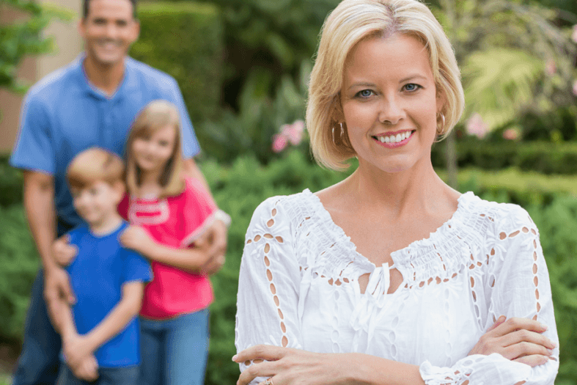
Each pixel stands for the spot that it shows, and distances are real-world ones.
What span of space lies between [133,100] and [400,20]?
73.0 inches

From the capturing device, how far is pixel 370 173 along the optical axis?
80.2 inches

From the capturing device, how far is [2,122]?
12747 millimetres

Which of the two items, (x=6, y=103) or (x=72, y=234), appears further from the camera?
(x=6, y=103)

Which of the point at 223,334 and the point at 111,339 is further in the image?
the point at 223,334

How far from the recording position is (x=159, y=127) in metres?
3.36

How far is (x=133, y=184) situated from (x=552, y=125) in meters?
8.02

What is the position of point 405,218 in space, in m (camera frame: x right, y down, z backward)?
(0.30, 0.07, -2.02)

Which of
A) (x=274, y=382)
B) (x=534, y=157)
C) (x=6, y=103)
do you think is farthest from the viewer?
(x=6, y=103)

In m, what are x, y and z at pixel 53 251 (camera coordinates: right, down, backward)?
(-1.03, 0.26, -3.37)

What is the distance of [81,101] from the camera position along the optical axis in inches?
136

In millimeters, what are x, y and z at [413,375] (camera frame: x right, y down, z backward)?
(291, 425, -1792)

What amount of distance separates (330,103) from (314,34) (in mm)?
13664

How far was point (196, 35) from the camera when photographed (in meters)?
12.8

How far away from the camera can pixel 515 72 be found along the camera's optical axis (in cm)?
672

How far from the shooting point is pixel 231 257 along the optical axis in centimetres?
557

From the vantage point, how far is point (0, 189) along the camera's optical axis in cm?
822

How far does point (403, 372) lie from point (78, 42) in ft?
40.5

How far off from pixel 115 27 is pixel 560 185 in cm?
408

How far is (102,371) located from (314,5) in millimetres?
13425

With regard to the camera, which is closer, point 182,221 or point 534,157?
point 182,221

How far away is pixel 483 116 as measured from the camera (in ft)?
21.3

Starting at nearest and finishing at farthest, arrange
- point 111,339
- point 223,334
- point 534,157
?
point 111,339 < point 223,334 < point 534,157
